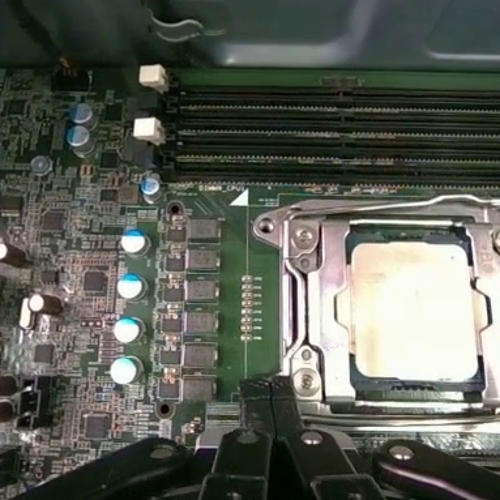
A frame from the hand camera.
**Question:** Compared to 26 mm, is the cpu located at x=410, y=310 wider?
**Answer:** Yep.

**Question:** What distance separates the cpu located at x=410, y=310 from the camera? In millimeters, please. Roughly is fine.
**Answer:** 165 mm.

